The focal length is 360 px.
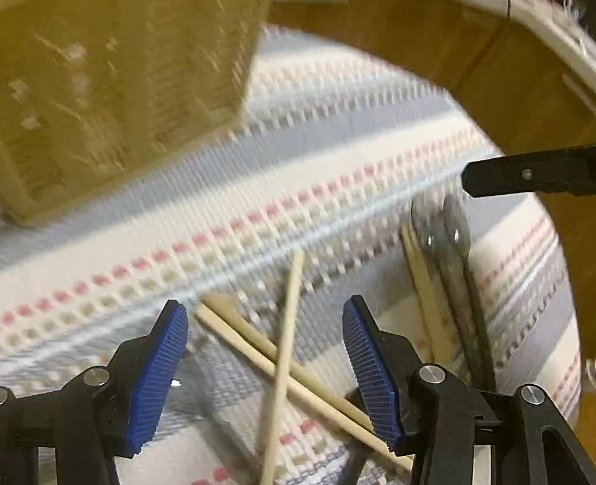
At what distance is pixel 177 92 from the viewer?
0.183 m

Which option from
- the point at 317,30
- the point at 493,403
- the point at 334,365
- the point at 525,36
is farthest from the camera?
the point at 525,36

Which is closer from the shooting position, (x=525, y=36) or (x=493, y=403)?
(x=493, y=403)

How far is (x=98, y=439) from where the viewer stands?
0.056m

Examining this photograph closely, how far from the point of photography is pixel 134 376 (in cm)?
7.8

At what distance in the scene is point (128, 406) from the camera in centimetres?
6.8

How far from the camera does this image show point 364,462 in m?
0.172

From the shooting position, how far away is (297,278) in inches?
8.15

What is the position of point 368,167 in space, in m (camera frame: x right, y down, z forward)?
(0.057, -0.059, 0.278)

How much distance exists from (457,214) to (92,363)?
0.937 feet

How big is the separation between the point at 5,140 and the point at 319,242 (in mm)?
193

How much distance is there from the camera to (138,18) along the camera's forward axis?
0.124 metres

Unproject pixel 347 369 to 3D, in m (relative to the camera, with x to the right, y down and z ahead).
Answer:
(0.029, 0.073, 0.197)

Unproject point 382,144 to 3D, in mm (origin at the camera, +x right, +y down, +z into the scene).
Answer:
(74, -84, 296)

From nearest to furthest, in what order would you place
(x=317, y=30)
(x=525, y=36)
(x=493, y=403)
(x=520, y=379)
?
(x=493, y=403)
(x=520, y=379)
(x=317, y=30)
(x=525, y=36)

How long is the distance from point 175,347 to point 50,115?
123 mm

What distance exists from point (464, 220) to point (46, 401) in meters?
0.302

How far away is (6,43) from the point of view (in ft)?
0.281

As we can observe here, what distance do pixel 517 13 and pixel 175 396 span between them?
3.487 ft

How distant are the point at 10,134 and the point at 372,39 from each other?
2.032 ft

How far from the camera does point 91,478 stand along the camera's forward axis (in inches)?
1.82

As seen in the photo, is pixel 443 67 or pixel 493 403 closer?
pixel 493 403

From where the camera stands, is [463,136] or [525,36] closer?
[463,136]
